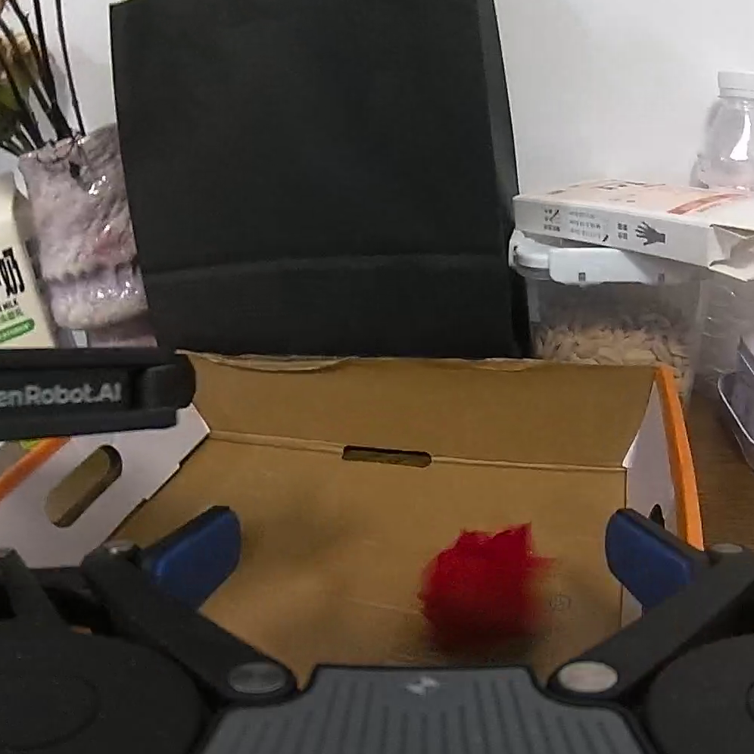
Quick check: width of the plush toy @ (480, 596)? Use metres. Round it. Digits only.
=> 0.06
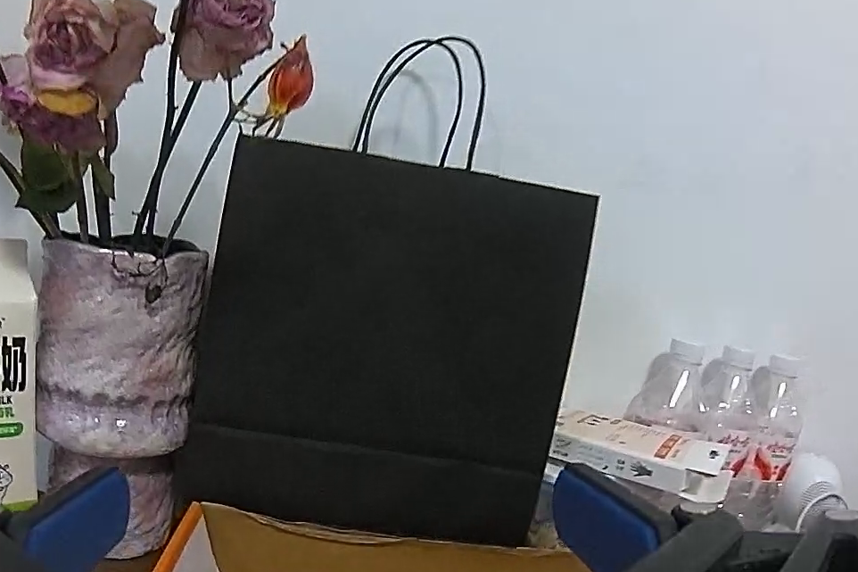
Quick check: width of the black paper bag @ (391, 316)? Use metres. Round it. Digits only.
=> 0.25
